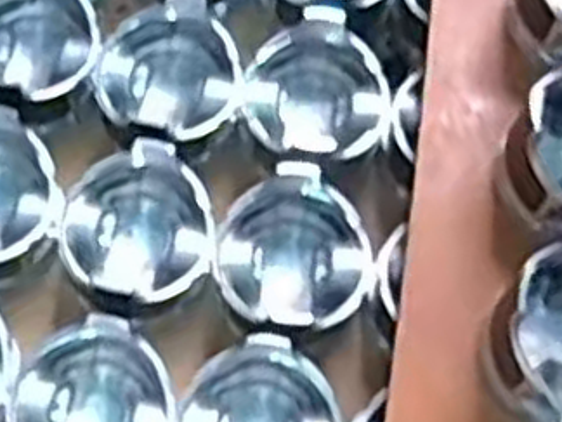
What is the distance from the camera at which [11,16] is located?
711mm

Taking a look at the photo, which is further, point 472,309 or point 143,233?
point 143,233

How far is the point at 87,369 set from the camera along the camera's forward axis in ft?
2.126

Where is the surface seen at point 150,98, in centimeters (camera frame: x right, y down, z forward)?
(-8.0, -6.9, 70.5)

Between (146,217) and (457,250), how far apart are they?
182mm

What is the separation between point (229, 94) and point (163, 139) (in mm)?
61

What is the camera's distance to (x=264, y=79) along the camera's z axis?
2.336 ft

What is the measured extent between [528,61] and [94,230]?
0.266m

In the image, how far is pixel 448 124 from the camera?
0.652 metres

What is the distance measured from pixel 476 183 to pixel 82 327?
0.225 m

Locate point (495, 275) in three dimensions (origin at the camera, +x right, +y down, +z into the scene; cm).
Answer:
(11.2, 3.3, 62.1)

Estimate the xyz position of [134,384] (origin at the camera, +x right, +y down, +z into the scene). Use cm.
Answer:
(-8.1, 9.6, 64.5)

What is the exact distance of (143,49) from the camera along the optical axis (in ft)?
2.330

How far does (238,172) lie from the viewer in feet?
2.335

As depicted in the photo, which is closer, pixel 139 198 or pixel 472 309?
pixel 472 309

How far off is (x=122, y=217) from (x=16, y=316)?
0.086 metres

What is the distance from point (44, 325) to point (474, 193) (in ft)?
0.853

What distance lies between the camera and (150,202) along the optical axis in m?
0.682

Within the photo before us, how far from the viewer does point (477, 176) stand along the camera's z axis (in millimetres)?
640

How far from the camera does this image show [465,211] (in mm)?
632
